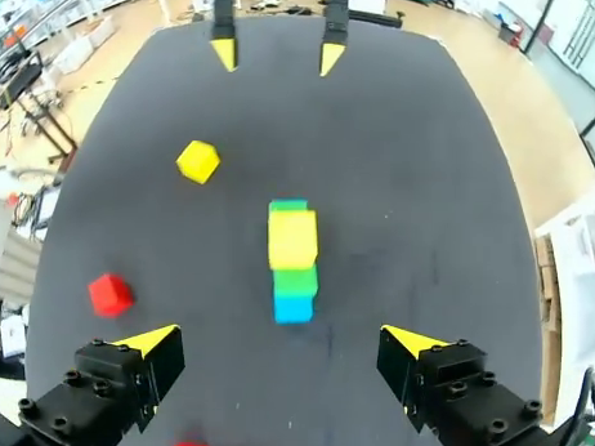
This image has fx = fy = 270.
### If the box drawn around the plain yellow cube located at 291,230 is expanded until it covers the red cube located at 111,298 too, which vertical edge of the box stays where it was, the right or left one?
Right

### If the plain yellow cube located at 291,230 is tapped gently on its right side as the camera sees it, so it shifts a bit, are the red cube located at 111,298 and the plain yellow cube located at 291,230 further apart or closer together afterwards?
Closer together

